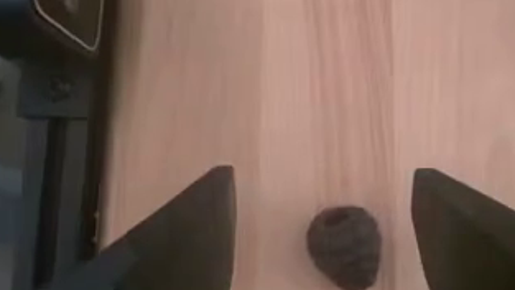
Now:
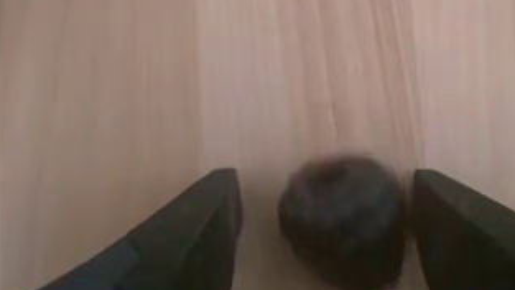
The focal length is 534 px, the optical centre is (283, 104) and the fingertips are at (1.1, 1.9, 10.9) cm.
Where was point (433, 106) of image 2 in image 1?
[403, 179]
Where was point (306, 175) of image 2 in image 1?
[323, 216]
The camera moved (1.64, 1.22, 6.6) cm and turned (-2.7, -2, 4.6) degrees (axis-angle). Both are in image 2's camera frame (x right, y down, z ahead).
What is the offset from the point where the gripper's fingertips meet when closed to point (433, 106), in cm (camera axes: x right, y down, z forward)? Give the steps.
Match in image 1: (403, 179)
Lens distortion: small
With the camera's turn undone = (403, 179) rotated by (2.7, 2, -4.6) degrees = (427, 143)
Parallax in y = 143 - 106 = 37 px
Pixels from centre = 143 - 104 = 39 px
Depth = (focal length * move down - pixels from centre * move ahead) / parallax = (534 * 1.22 - 39 * 6.6) / 37 = (651.48 - 257.4) / 37 = 394.08 / 37 = 10.7 cm
Right of the camera = (x - centre x) * depth / focal length = (433 - 283) * 10.7 / 534 = 3.0 cm
Down from the camera = (y - centre y) * depth / focal length = (106 - 104) * 10.7 / 534 = 0.0 cm
From the fingertips = (right, down, depth) - fingertips = (3.0, 0.0, 10.7) - (1.1, 1.9, 10.9) = (1.9, -1.9, -0.2) cm
If I closed now, would that point be between the fingertips? no
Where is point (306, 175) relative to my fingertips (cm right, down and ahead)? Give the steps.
Match in image 1: (323, 216)
Lens distortion: small
With the camera's turn undone = (323, 216) rotated by (2.7, 2, -4.6) degrees = (349, 186)
Parallax in x = 349 - 306 = 43 px
Pixels from centre = 349 - 283 = 66 px
Depth = (focal length * move right - pixels from centre * move ahead) / parallax = (534 * 1.64 - 66 * 6.6) / 43 = (875.76 - 435.6) / 43 = 440.16 / 43 = 10.2 cm
Right of the camera = (x - centre x) * depth / focal length = (306 - 283) * 10.2 / 534 = 0.4 cm
Down from the camera = (y - centre y) * depth / focal length = (175 - 104) * 10.2 / 534 = 1.4 cm
From the fingertips = (right, down, depth) - fingertips = (0.4, 1.4, 10.2) - (1.1, 1.9, 10.9) = (-0.7, -0.5, -0.7) cm
If I closed now, would that point be between the fingertips? yes
